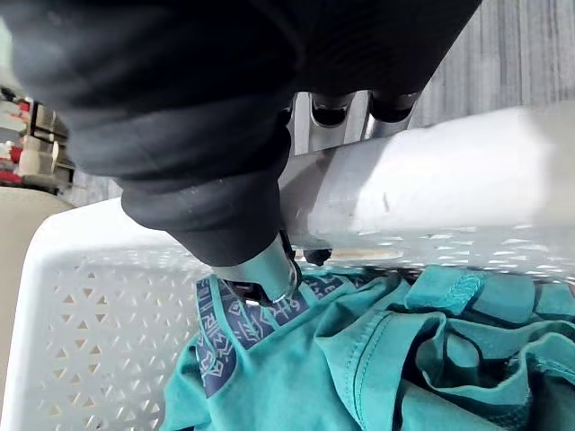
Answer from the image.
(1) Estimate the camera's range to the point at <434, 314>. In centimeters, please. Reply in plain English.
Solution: 11.1 centimetres from the camera.
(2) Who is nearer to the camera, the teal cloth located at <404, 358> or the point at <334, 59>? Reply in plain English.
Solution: The point at <334, 59>, it seems.
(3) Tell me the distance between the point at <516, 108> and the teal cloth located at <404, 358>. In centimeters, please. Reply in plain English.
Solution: 8.9 centimetres or so.
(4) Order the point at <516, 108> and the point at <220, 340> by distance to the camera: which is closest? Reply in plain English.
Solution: the point at <516, 108>
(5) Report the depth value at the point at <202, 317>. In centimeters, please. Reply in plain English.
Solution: Roughly 16.9 centimetres.
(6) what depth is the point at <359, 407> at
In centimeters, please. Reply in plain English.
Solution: Approximately 10.4 centimetres.
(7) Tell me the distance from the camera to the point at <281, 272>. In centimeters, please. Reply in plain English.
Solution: 8.4 centimetres or so.
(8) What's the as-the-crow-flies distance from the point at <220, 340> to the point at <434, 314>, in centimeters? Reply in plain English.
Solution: About 11.4 centimetres, straight-line.
